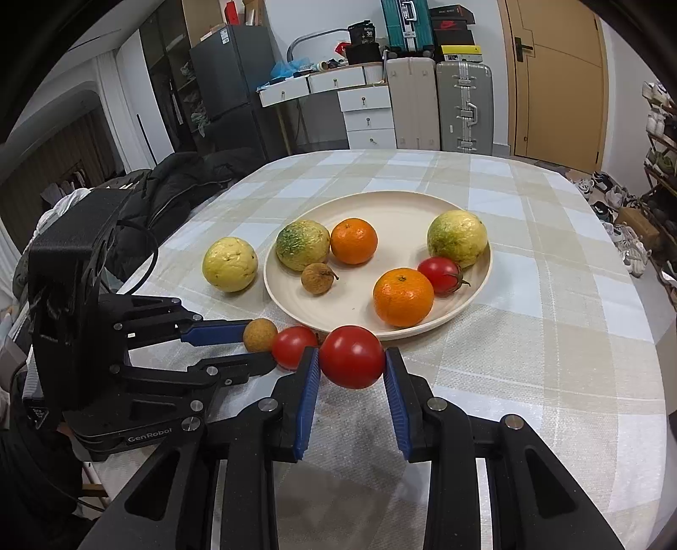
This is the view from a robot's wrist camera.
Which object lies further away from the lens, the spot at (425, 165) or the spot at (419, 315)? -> the spot at (425, 165)
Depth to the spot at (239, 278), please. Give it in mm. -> around 229 mm
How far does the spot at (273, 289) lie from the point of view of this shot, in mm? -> around 209 mm
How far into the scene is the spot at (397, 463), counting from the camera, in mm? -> around 122 mm
